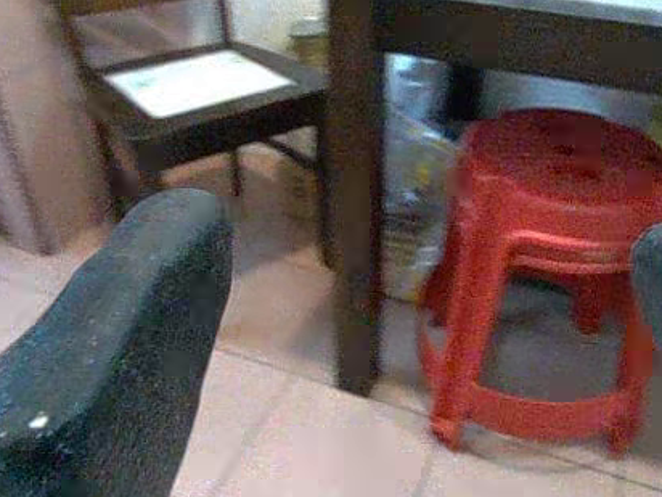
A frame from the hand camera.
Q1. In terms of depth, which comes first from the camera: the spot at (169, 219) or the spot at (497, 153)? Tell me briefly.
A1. The spot at (169, 219), it seems.

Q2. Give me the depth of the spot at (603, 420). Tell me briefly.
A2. Depth: 92.2 cm.

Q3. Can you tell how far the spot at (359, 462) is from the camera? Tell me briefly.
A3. Around 103.2 cm.

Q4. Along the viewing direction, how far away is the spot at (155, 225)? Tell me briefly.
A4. 8.7 cm, roughly.

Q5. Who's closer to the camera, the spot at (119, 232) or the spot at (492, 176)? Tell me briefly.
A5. The spot at (119, 232), it seems.

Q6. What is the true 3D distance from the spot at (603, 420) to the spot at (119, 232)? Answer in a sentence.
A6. My estimate is 96.5 cm.

